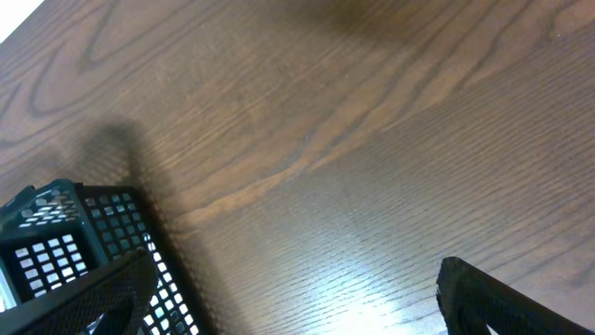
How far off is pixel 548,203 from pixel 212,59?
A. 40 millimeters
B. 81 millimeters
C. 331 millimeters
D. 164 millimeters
C
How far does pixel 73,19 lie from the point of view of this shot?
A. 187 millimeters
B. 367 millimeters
B
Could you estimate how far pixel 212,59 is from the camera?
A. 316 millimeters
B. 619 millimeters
A
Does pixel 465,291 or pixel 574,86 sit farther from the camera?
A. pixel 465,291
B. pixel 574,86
B
